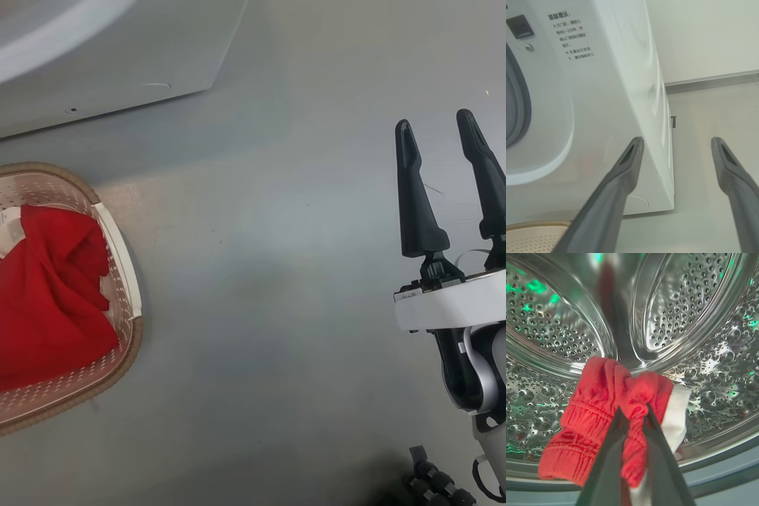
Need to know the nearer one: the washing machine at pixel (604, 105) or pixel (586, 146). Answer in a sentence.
Measured from the camera, the closer of the washing machine at pixel (604, 105) and pixel (586, 146) is the washing machine at pixel (604, 105).
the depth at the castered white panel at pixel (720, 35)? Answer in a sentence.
The castered white panel at pixel (720, 35) sits 0.685 m from the camera.
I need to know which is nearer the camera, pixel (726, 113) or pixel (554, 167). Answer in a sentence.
Looking at pixel (726, 113) and pixel (554, 167), the camera sits closer to pixel (554, 167).
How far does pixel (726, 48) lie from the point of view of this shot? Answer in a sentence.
The camera depth at pixel (726, 48) is 0.707 m.
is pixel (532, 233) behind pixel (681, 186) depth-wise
No
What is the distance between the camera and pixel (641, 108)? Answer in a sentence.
Along the camera's viewing axis, pixel (641, 108) is 0.270 m out.
